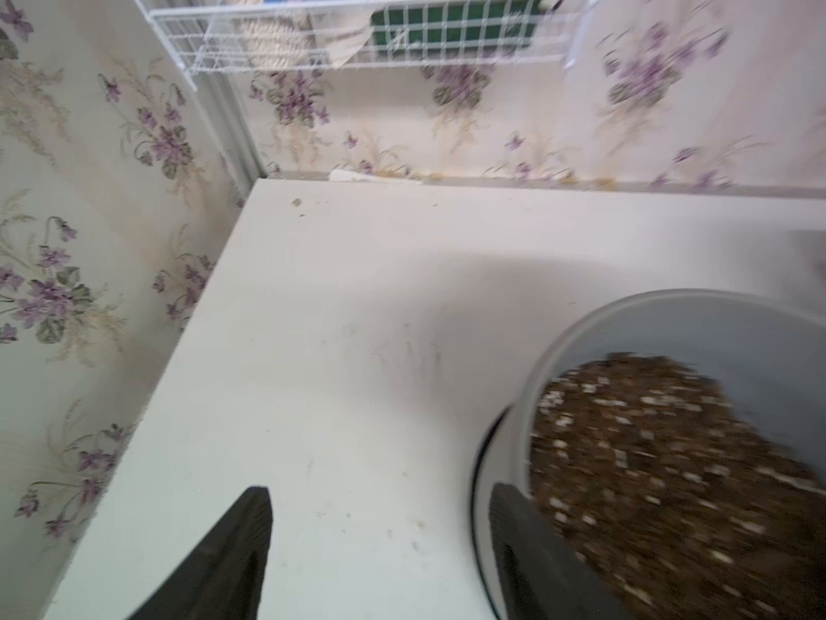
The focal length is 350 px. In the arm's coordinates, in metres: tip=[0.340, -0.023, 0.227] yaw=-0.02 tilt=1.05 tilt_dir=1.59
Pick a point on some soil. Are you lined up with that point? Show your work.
Soil: pixel (710, 528)
Going straight down, the gripper lands at: (401, 534)
Error right in the image: about 0.165 m
Error up in the image: about -0.002 m
Image right, in the arm's axes = (cos(yaw), sin(yaw)) = (cos(-0.02), sin(-0.02)) = (1.000, -0.020)
Image up, in the arm's axes = (-sin(yaw), cos(yaw)) = (0.020, 1.000)
Move = error right * image right + error up * image up = 0.165 * (1.000, -0.020) + (-0.002) * (0.020, 1.000) = (0.165, -0.005) m
Goal = tip + move = (0.340, -0.023) + (0.165, -0.005) = (0.505, -0.028) m
Length of the move = sqrt(0.165^2 + (-0.005)^2) = 0.165 m
Lined up (within 0.02 m)? 0.165 >= 0.02, so no
